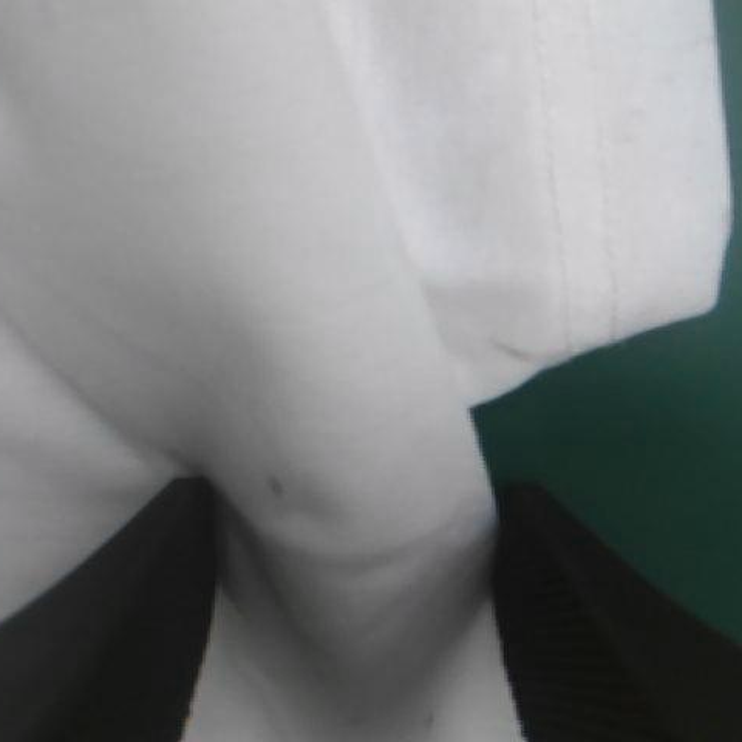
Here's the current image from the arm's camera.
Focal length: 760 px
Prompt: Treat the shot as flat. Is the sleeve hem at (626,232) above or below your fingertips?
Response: above

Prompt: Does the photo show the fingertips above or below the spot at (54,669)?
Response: above

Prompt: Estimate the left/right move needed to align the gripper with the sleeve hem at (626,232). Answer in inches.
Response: right by 1.4 in

